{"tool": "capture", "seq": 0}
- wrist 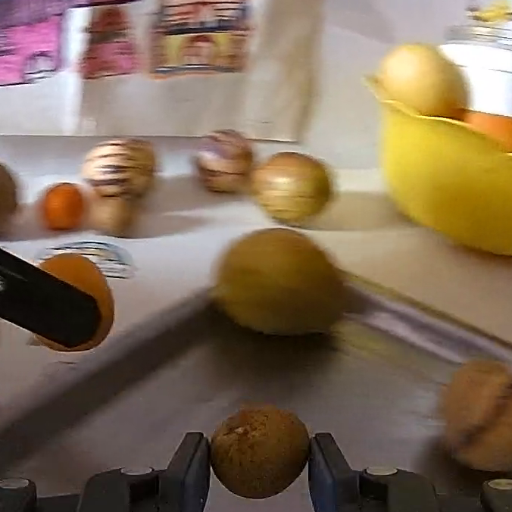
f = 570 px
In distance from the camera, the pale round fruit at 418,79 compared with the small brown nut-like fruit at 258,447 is farther.
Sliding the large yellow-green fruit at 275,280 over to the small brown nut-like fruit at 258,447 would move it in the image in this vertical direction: down.
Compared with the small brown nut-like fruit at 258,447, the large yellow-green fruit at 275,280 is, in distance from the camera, farther.
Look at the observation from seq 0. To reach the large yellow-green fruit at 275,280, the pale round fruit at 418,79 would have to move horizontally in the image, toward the left.
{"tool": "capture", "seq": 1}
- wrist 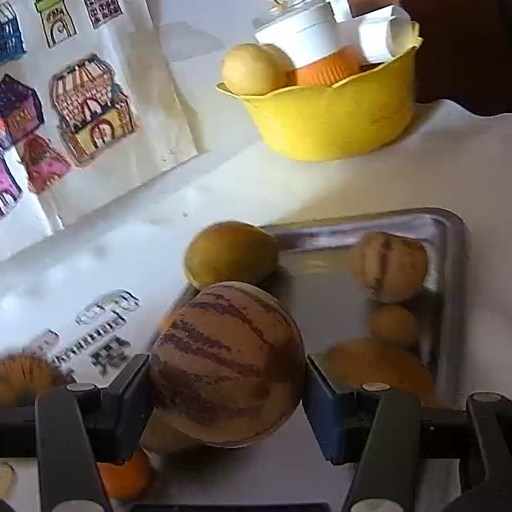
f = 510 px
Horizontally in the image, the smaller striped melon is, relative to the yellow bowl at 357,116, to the left.
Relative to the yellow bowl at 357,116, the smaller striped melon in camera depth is closer.
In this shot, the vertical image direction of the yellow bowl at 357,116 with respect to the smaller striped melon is up.
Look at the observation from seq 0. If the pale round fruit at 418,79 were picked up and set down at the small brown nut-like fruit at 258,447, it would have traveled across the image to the left.
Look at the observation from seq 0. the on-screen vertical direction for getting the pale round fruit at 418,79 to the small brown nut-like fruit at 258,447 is down
